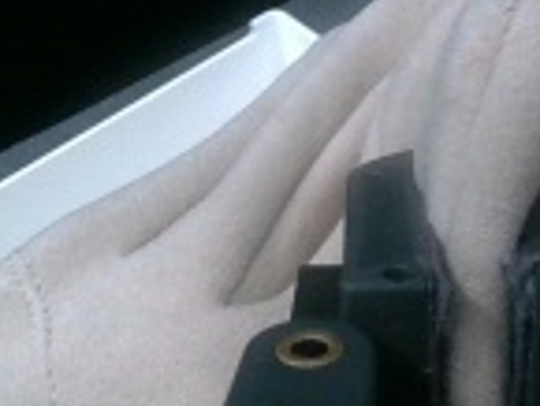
(1) How far back from the lens is point 106,9? Measure in centimeters.
Solution: 120.6 cm or so.
(2) how far away is the gloves located at 139,303 from the camera in this shot
Measure in centimeters.
Solution: Maybe 12.5 cm.
(3) Give me the depth of point 277,251. Measure in centimeters.
Solution: It's about 12.4 cm away.
